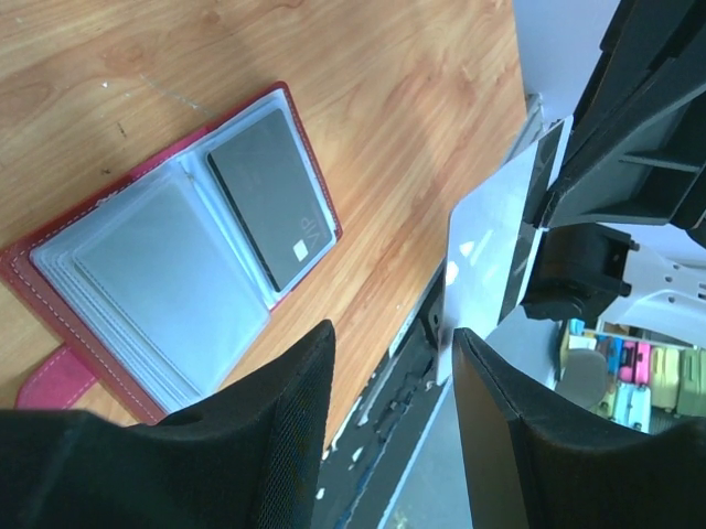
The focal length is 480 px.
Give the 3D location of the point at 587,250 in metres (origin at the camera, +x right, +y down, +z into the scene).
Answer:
(0.203, -0.012, 0.394)

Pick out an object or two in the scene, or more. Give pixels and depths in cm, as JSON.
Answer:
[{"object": "thin whitish credit card", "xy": [483, 259], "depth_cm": 13.7}]

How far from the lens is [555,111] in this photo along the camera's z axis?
65.5 cm

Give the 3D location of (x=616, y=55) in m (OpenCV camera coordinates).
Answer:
(0.091, -0.073, 0.157)

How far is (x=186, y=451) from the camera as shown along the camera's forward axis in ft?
0.151

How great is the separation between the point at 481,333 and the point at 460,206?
72 millimetres

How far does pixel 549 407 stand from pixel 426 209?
1.146 ft

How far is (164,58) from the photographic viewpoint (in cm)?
21.2

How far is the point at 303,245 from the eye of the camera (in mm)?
280

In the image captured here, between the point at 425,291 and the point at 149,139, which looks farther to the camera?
the point at 425,291

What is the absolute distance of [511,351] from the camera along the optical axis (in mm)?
646

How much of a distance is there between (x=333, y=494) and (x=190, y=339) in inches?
7.61

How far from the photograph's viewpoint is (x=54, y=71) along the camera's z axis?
18.1cm

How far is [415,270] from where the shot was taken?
0.412 metres

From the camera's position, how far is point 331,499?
347 mm

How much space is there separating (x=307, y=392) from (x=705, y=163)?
17.2 centimetres

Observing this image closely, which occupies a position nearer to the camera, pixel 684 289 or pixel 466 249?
pixel 466 249

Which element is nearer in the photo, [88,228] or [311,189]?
[88,228]
